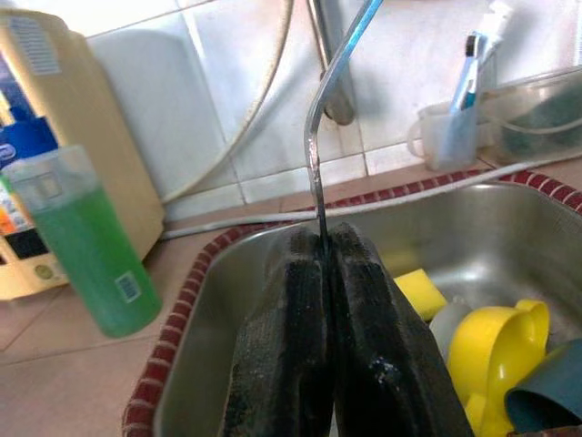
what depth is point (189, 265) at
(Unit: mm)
It's roughly 433 mm from the lens.
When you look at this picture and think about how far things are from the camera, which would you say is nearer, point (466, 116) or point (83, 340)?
Point (83, 340) is nearer.
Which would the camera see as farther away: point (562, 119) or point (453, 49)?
Point (453, 49), I'd say.
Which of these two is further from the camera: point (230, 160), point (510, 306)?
Point (230, 160) is the more distant one.
